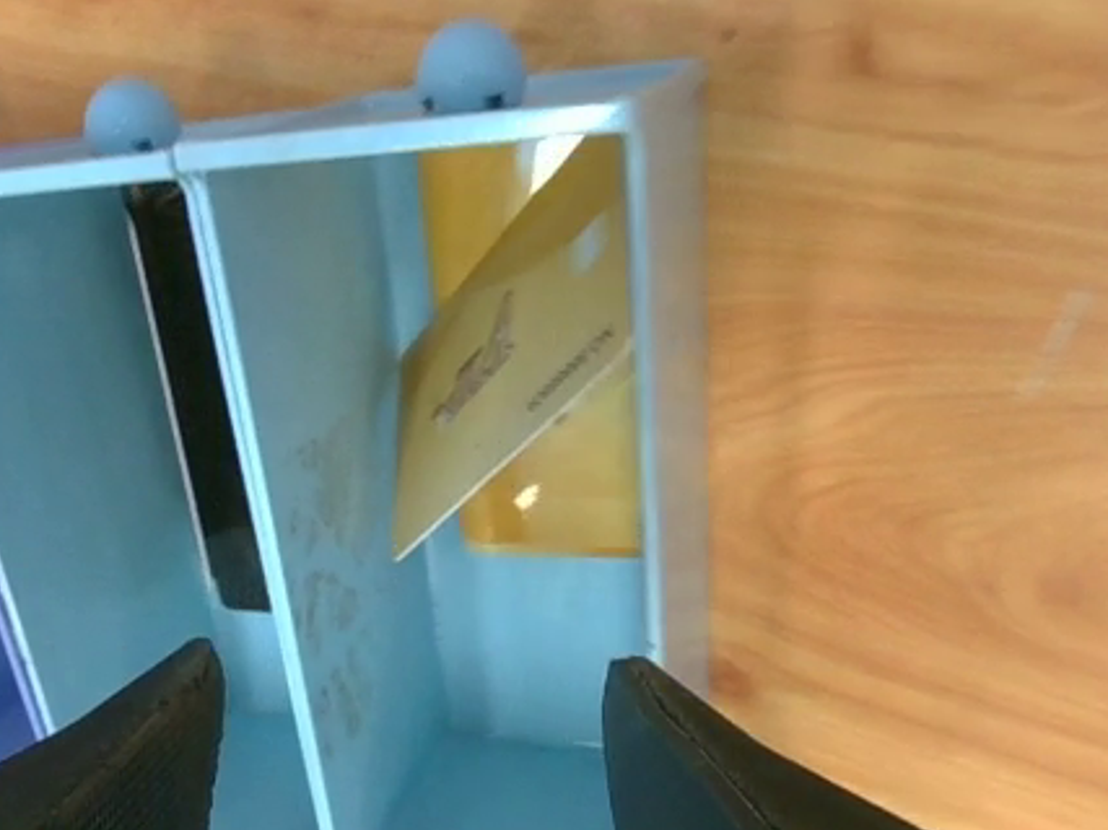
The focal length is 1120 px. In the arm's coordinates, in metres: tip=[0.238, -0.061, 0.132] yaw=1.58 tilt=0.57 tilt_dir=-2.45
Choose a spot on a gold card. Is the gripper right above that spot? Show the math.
Gold card: at (522, 343)
Spot straight below the gripper: (618, 420)
Error right in the picture ≈ -0.010 m
Error up in the picture ≈ 0.026 m
Picture right, in the arm's axes = (cos(yaw), sin(yaw)) = (cos(1.58), sin(1.58)) = (-0.009, 1.000)
Picture up, in the arm's axes = (-sin(yaw), cos(yaw)) = (-1.000, -0.009)
Move = error right · picture right + error up · picture up = -0.010 · (-0.009, 1.000) + 0.026 · (-1.000, -0.009) = (-0.026, -0.010) m
New position = tip + move = (0.238, -0.061) + (-0.026, -0.010) = (0.212, -0.071) m
Distance to move = √((-0.026)² + (-0.010)²) = 0.028 m
Lined up (within 0.02 m)? 0.028 ≥ 0.02, so no
